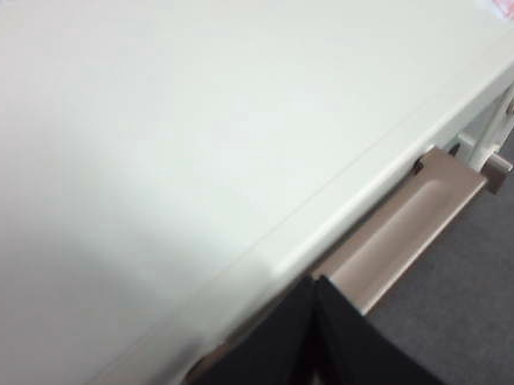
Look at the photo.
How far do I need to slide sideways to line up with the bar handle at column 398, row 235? 3.1 centimetres right
